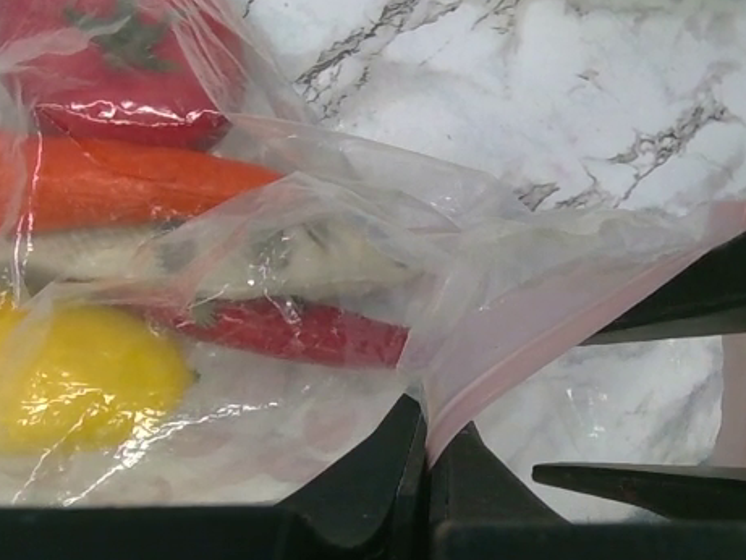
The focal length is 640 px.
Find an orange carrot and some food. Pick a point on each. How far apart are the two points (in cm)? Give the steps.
Orange carrot: at (36, 182), depth: about 21.1 cm
Food: at (86, 379), depth: about 22.9 cm
Difference across the image: about 6.8 cm
Depth difference = 22.9 - 21.1 = 1.8 cm
Straight-line distance = sqrt(difference across the image^2 + depth difference^2) = sqrt(6.8^2 + 1.8^2) = 7.0 cm
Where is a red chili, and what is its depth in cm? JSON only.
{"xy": [290, 330], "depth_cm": 27.3}
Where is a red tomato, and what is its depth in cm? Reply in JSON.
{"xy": [107, 23], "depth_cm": 22.1}
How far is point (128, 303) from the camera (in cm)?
23.6
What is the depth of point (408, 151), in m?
0.315
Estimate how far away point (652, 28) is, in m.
0.377
